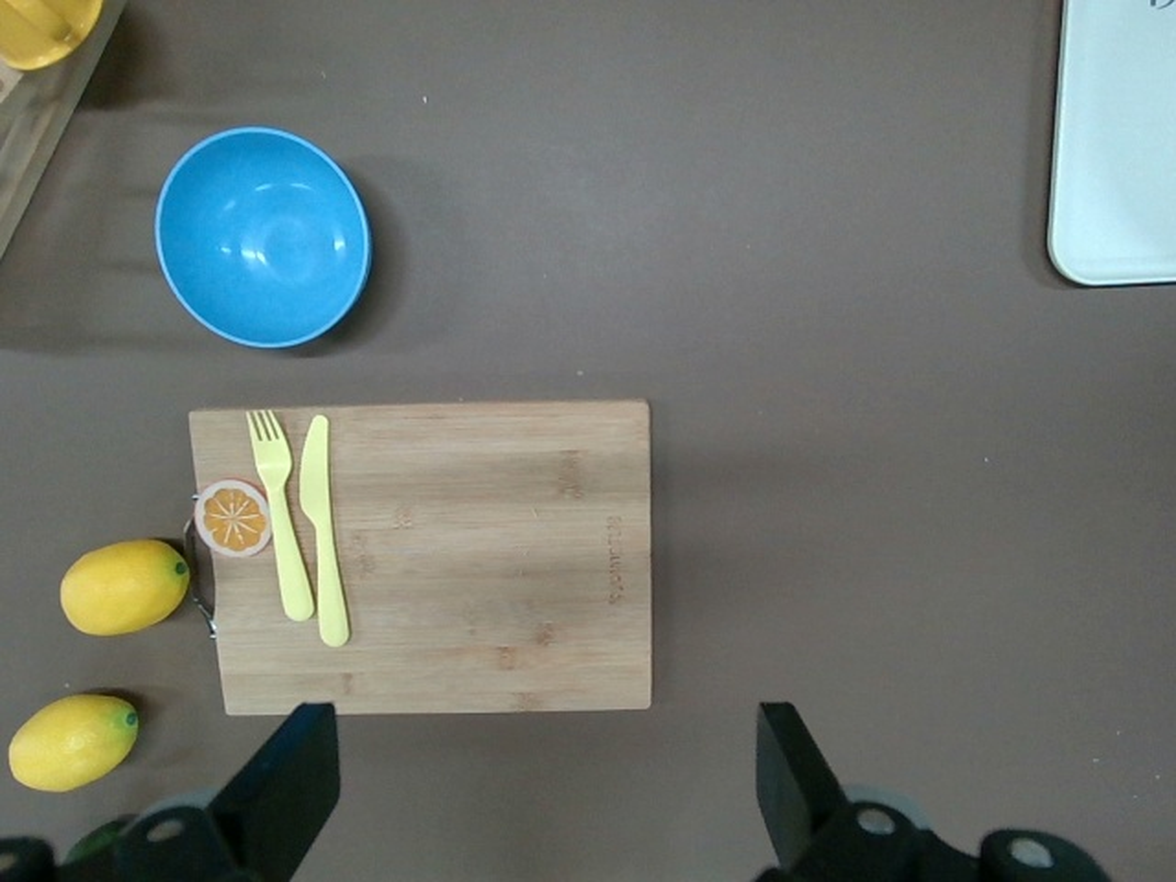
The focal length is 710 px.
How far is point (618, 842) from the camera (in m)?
0.580
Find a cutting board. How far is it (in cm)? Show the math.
Location: (491, 522)
Edges: (213, 561), (649, 555)
Size in pixels = sqrt((649 - 213)^2 + (561 - 555)^2) = 436 px
True size ≈ 32.2 cm
Distance = focal length * true size / size in pixels = 710 * 32.2 / 436 = 52.4 cm
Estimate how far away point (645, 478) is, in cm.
51.5
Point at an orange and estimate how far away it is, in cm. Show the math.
Location: (230, 506)
Edges: (233, 480), (233, 555)
Size in pixels = 555 - 480 = 75 px
True size ≈ 5.6 cm
Distance = focal length * true size / size in pixels = 710 * 5.6 / 75 = 53.0 cm
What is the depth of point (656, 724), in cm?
56.2
